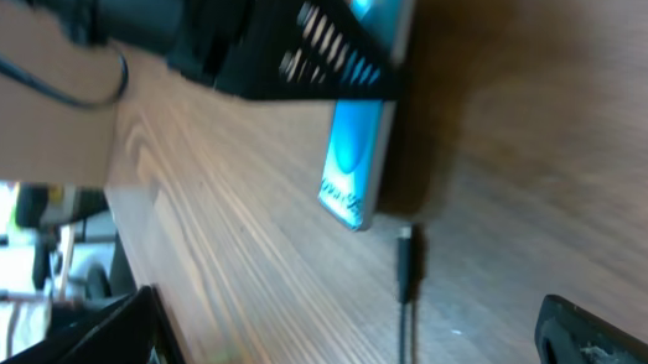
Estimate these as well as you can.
<question>Camera-to-pixel (597, 173) range?
Options: 29 cm | 41 cm | 21 cm | 14 cm</question>
<answer>14 cm</answer>
<question>Work out whether pixel (151, 113) or the phone near (361, 156) is the more distant one.
Options: pixel (151, 113) | the phone near (361, 156)</question>
<answer>pixel (151, 113)</answer>
<question>Say the depth of pixel (444, 233).
Options: 10 cm | 20 cm</question>
<answer>20 cm</answer>
<question>Judging from the image, how far is the phone near (361, 156) from pixel (444, 233)?
Options: 33 cm | 18 cm | 10 cm | 6 cm</question>
<answer>6 cm</answer>
<question>Is it the case that pixel (11, 17) is closer to the camera than pixel (78, 275)?
Options: Yes | No</question>
<answer>Yes</answer>
<question>What's the depth to pixel (424, 9)?
Options: 38 cm | 21 cm</question>
<answer>21 cm</answer>
<question>How far is pixel (11, 17) to pixel (78, 275)?
Options: 96 cm | 198 cm</question>
<answer>198 cm</answer>
